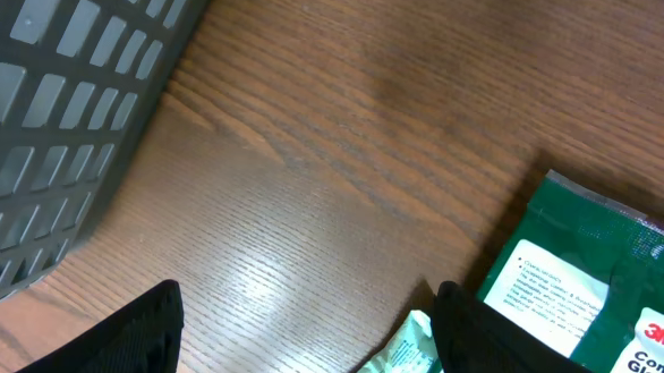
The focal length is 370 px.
sideways move needed to align with the green package @ x=575, y=284?
0.155 m to the right.
Estimate how much forward motion is left before the fingertips draw level with the grey basket @ x=64, y=36.
0.094 m.
To point the jaws dead-on at the grey basket @ x=64, y=36, how much should they move horizontally and vertically in the gripper's own frame?
0.102 m to the left, then 0.055 m up.
how much further forward from the jaw tips to the green package @ x=575, y=284
0.088 m.
